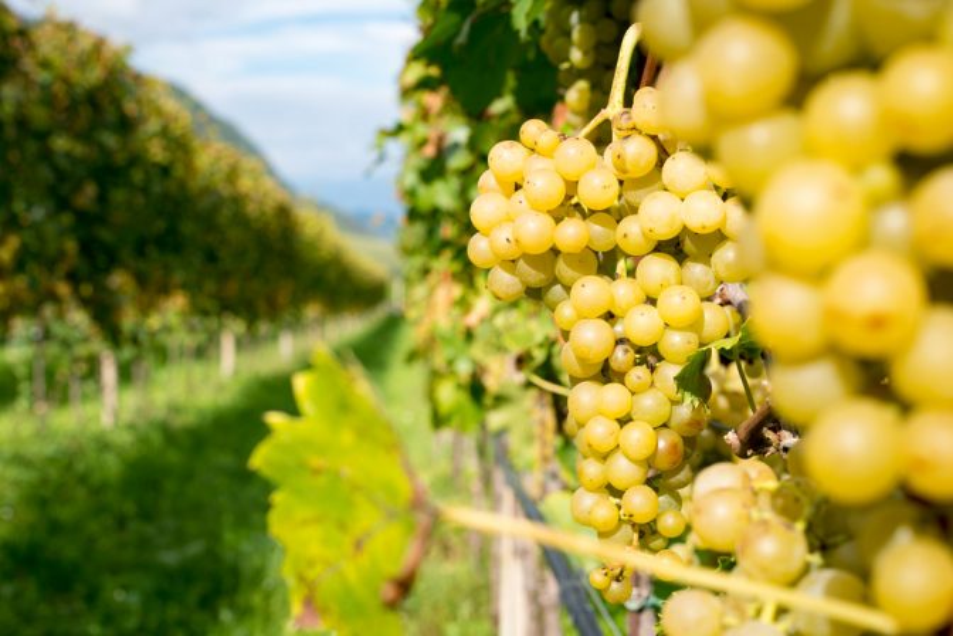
In this picture, how far from the camera is the grape bunch at (626,318)?
Maybe 50.7 cm.
Give me the direct distance from the grape stem at (617,80) to the vine leaf at (704,355).
roughly 10.4 cm
Which one's further back, the grape stem at (617,80) or point (921,429)?
The grape stem at (617,80), I'd say.
As seen in the photo, which lies farther from the camera: point (820,286) or the vine leaf at (704,355)?
The vine leaf at (704,355) is the more distant one.
Depth reading at point (309,460)?
Estimated at 38.4 cm.
Work out how far point (838,169) is from the camera's viewpoint.
Depth: 34.1 cm.
